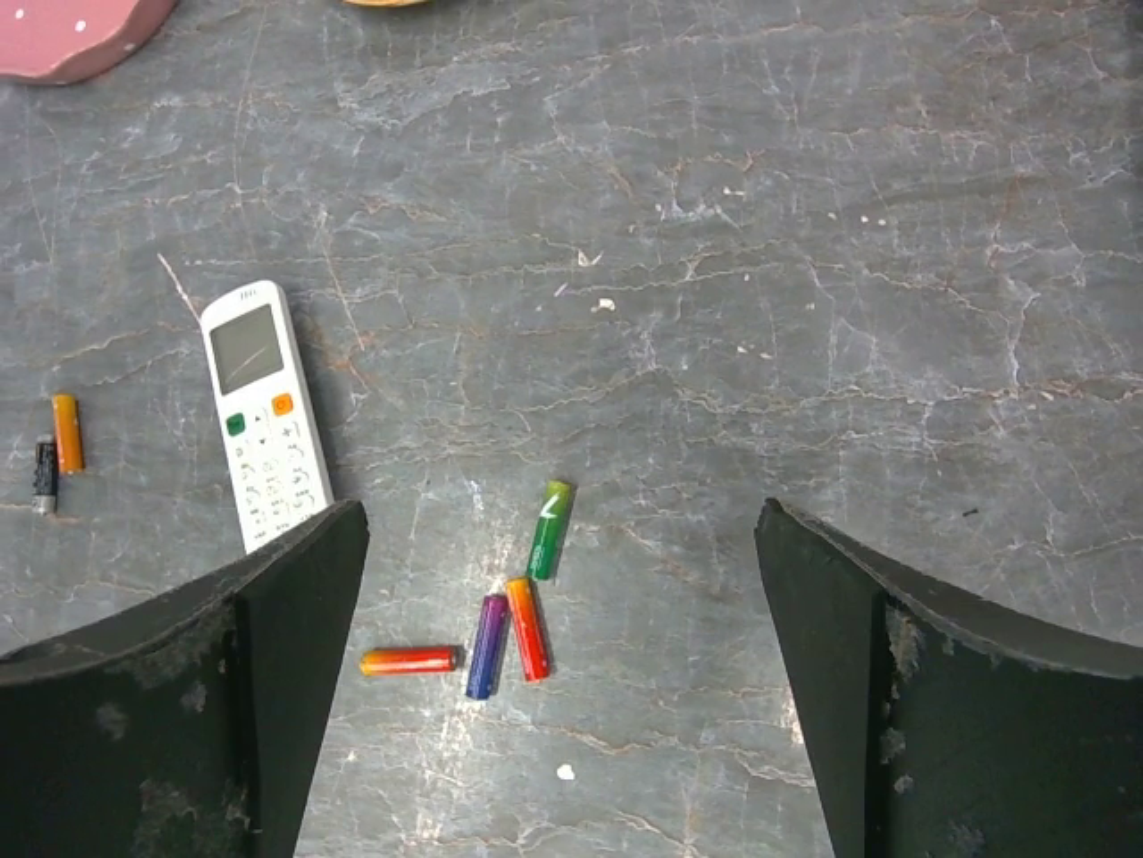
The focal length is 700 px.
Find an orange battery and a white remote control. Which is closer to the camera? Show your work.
Orange battery: pixel (65, 410), depth ≈ 37.2 cm
White remote control: pixel (272, 442), depth ≈ 32.2 cm
Compare the depths: 32.2 < 37.2
Closer to the camera: white remote control
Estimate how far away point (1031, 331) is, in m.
0.278
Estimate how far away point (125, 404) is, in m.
0.372
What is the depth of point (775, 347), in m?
0.300
